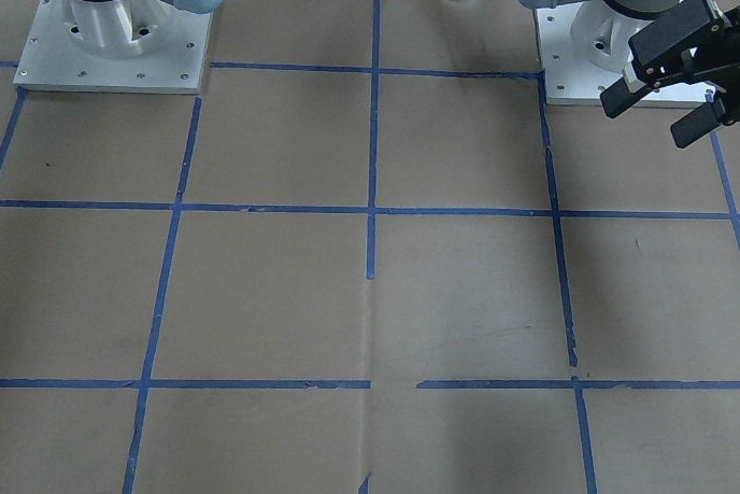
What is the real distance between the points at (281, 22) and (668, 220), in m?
0.641
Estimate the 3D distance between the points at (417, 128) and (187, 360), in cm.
43.8
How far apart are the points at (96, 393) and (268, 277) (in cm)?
23.1
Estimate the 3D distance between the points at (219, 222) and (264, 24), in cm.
35.9
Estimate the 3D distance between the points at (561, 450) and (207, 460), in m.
0.385
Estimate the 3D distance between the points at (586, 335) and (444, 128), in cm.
35.3
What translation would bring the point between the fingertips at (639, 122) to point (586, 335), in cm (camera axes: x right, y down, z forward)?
2.5, 19.2, 31.3
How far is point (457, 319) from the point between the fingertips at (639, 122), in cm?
38.2
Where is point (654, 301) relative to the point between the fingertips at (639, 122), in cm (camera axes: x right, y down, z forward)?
11.3, 15.3, 33.7
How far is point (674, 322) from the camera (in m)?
0.909
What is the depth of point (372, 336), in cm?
88.0
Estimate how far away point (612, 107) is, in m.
0.544
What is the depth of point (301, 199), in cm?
97.2
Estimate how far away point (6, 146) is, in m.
0.990
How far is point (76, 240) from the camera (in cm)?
93.2
